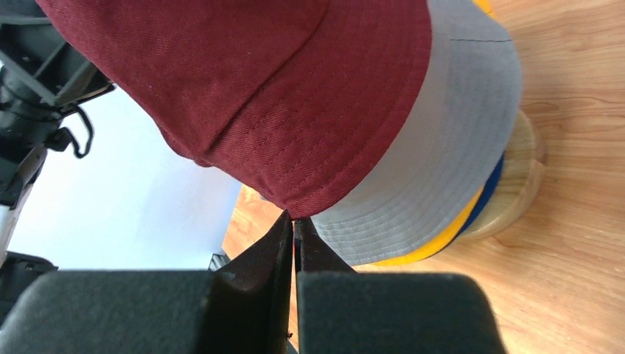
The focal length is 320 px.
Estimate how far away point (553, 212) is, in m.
0.254
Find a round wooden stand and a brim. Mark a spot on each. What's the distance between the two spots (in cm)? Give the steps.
Round wooden stand: at (513, 197), depth ≈ 26.5 cm
Brim: at (433, 169), depth ≈ 21.0 cm
Difference across the image ≈ 9.2 cm
Depth difference = 26.5 - 21.0 = 5.5 cm
Total distance = sqrt(difference across the image^2 + depth difference^2) = sqrt(9.2^2 + 5.5^2) = 10.7 cm
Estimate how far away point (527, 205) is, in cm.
26.8
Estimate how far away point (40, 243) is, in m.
0.752
